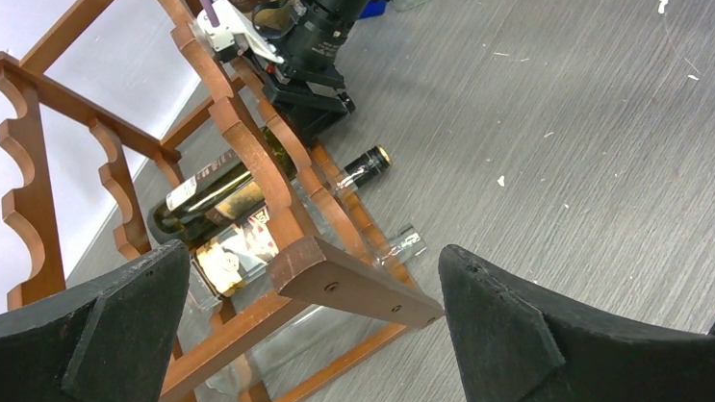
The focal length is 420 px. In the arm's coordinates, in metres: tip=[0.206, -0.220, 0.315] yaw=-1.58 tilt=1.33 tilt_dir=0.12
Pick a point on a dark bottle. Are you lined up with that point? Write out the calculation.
Dark bottle: pixel (219, 192)
Spot straight below the gripper: (460, 333)
Offset right in the image ≈ -0.240 m
Offset up in the image ≈ 0.164 m
Image right, in the arm's axes = (cos(yaw), sin(yaw)) = (cos(-1.58), sin(-1.58)) = (-0.009, -1.000)
Image up, in the arm's axes = (-sin(yaw), cos(yaw)) = (1.000, -0.009)
Move = offset right × image right + offset up × image up = -0.240 × (-0.009, -1.000) + 0.164 × (1.000, -0.009) = (0.166, 0.239) m
Target = tip + move = (0.206, -0.220) + (0.166, 0.239) = (0.372, 0.019) m
Length of the move = √(0.166² + 0.239²) = 0.291 m
Lined up (within 0.02 m)? 0.291 ≥ 0.02, so no
